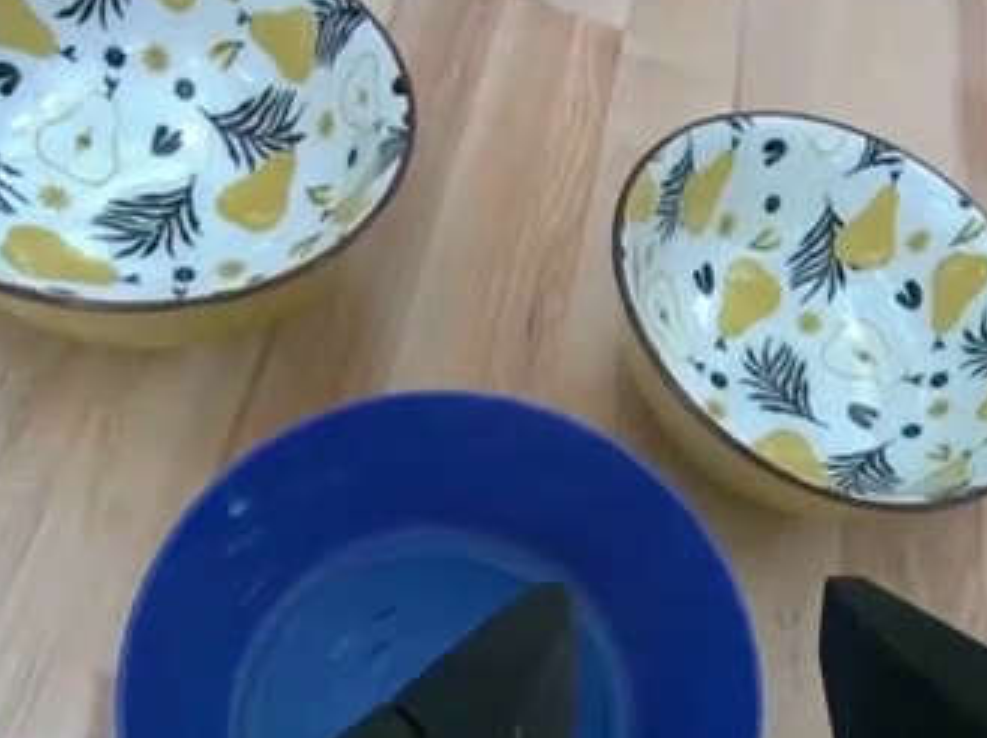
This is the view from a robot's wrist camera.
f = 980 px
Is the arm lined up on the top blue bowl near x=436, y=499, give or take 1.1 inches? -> no
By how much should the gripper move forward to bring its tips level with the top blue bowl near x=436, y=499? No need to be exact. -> 4 inches
